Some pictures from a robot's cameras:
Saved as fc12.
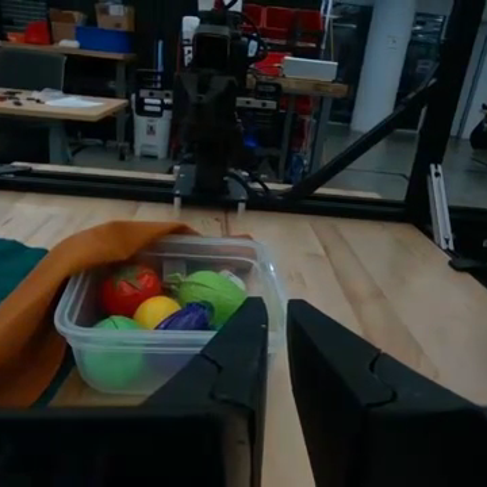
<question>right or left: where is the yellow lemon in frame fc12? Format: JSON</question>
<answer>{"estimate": "left"}</answer>
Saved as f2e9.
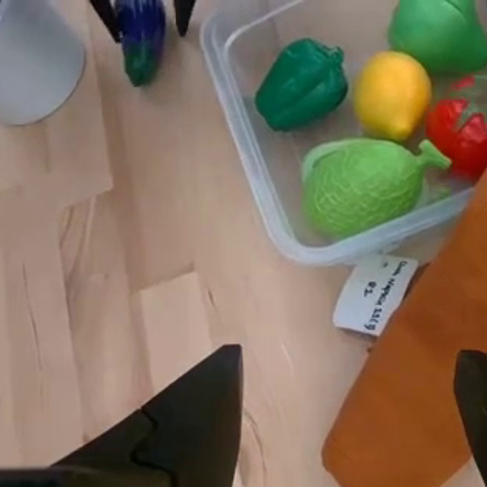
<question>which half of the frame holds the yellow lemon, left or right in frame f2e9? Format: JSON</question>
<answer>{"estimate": "right"}</answer>
